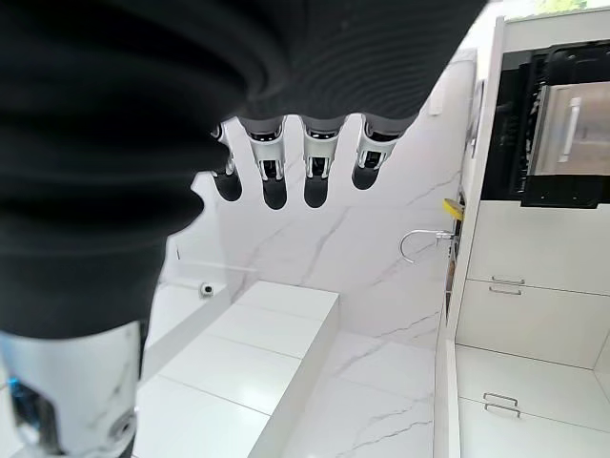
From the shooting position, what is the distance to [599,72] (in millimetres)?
899

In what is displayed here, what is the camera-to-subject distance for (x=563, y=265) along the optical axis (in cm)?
128.4

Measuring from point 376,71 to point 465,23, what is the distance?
0.022 m

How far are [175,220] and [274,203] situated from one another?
148 mm

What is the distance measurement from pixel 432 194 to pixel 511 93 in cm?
77.0

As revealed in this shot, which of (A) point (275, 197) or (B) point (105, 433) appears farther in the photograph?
(A) point (275, 197)

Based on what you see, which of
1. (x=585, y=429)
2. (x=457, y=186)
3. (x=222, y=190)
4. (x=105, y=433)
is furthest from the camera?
(x=457, y=186)

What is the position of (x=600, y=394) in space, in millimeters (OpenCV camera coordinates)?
(1319, 633, 1254)

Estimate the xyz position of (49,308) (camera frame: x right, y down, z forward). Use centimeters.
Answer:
(-4.3, 1.1, 5.3)

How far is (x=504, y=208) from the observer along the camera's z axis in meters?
1.295

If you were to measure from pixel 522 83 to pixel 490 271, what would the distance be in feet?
2.586

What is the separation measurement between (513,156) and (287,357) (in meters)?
1.449

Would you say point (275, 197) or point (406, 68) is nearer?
point (406, 68)

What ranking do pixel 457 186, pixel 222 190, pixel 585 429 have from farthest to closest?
pixel 457 186 > pixel 585 429 > pixel 222 190

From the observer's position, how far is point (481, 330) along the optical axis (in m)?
1.528

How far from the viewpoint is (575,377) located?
1.347m

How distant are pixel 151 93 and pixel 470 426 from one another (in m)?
1.536

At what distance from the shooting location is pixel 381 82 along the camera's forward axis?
68 millimetres

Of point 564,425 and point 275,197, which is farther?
point 564,425

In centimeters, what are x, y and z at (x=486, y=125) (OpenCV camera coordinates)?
(77.0, -47.8, 118.8)

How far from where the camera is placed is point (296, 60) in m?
0.059

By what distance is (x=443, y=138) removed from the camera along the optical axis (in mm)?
1727

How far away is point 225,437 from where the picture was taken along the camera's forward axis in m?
1.302
